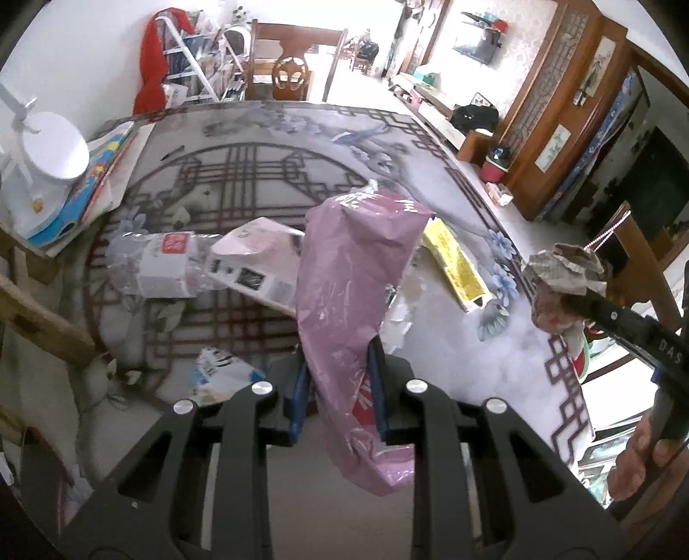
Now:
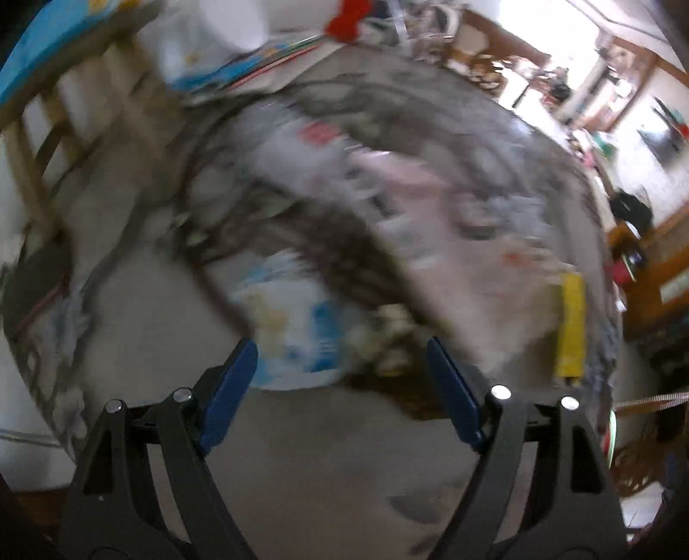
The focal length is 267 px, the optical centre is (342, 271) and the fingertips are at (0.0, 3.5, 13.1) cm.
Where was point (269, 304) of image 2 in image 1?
[218, 394]
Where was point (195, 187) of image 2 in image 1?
[105, 333]
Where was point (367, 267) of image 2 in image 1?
[268, 321]
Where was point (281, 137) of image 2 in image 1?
[147, 259]
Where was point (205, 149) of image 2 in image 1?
[92, 293]
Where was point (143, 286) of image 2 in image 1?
[122, 438]
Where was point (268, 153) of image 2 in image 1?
[146, 277]
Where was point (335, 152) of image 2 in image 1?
[194, 253]
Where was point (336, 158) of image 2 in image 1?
[197, 258]
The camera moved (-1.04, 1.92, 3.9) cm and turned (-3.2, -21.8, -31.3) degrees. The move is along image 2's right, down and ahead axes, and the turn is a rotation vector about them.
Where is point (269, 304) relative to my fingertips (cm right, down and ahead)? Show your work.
Same point in image 1: (218, 394)
Lens distortion: too large to triangulate
Depth by eye ≈ 18.2 cm
Right of the camera = (x - centre x) * depth / focal length = (269 - 342) * 18.2 / 267 = -5.0 cm
Down from the camera = (y - centre y) * depth / focal length = (304 - 271) * 18.2 / 267 = 2.2 cm
Offset = (right, down, depth) - fingertips = (-5.0, 2.2, 18.2) - (0.0, 3.5, 13.1) = (-5.0, -1.3, 5.1) cm
Would closing now pinch that exact spot? no
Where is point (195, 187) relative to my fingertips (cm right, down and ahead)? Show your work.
Same point in image 1: (105, 333)
Lens distortion: too large to triangulate
Depth by eye ≈ 21.4 cm
Right of the camera ≈ -13.8 cm
Down from the camera ≈ -7.9 cm
Offset = (right, down, depth) - fingertips = (-13.8, -7.9, 21.4) - (0.0, 3.5, 13.1) = (-13.8, -11.4, 8.3) cm
Would closing now pinch that exact spot? no
